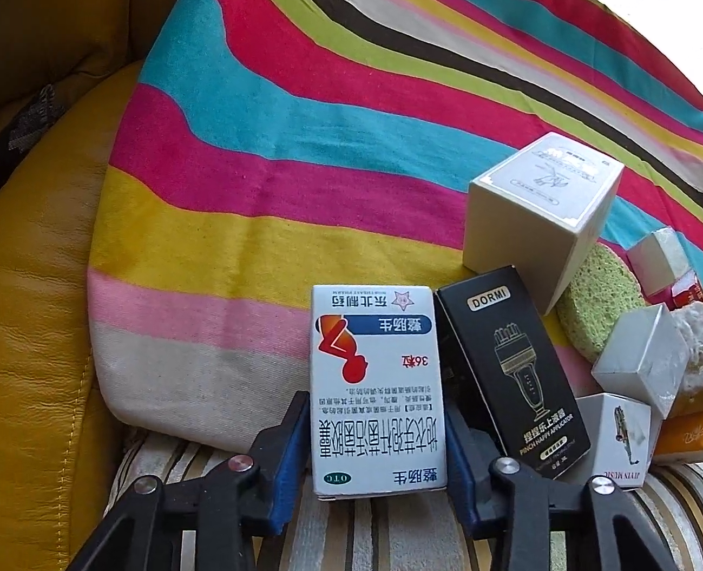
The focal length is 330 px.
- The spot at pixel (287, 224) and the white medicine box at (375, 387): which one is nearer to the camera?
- the white medicine box at (375, 387)
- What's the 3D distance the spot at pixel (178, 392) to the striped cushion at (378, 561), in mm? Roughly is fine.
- ~101 mm
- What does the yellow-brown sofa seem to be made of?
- Leather or imitation leather
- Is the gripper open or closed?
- The gripper is partly open, with its jaws on either side of a white box.
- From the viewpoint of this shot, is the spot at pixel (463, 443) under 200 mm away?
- yes
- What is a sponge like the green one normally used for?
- It is normally used for washing or scrubbing things.
